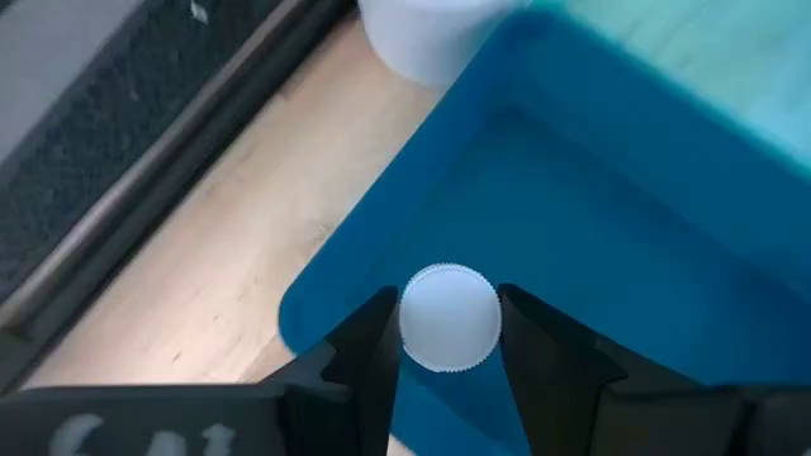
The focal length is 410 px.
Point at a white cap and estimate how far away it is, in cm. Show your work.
Location: (449, 303)
Opposite edges: (450, 264), (450, 371)
Span in pixels = 371 - 264 = 107 px
Real span: about 2.9 cm
Distance from the camera = focal length * real span / span in pixels = 410 * 2.9 / 107 = 11.1 cm
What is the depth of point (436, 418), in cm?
22.1
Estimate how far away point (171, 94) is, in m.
0.250
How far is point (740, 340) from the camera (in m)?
0.223
